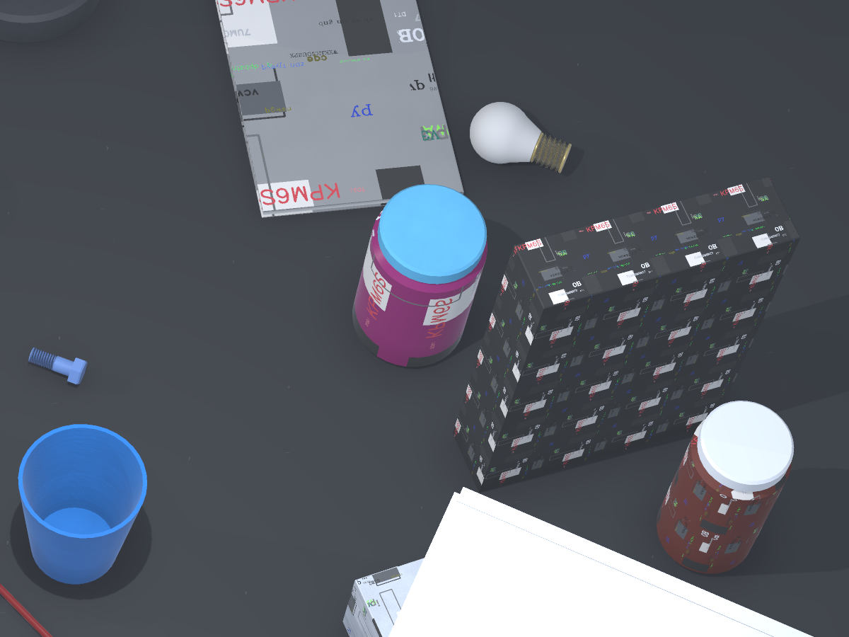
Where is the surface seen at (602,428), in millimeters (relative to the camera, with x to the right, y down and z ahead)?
(133, 82, 2486)

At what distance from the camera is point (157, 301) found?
2.54 metres

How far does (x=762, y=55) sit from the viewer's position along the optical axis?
2.75 metres

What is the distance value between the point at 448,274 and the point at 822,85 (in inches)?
18.40

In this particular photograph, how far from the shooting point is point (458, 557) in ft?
6.43

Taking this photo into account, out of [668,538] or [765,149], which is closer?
[668,538]

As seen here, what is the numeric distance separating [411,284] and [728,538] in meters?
0.30

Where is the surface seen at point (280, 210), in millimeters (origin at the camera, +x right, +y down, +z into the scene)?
(-113, -84, 2597)

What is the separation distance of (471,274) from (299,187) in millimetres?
210

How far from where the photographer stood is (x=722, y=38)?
9.033 ft

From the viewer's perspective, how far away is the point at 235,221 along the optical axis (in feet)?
8.50

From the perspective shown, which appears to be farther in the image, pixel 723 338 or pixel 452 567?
pixel 723 338

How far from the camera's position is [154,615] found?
2410 millimetres

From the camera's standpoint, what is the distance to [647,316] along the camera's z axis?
2.34 metres

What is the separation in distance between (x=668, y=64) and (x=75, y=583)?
68.5 centimetres

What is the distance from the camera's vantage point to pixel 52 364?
8.167ft

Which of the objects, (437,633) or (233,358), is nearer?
(437,633)
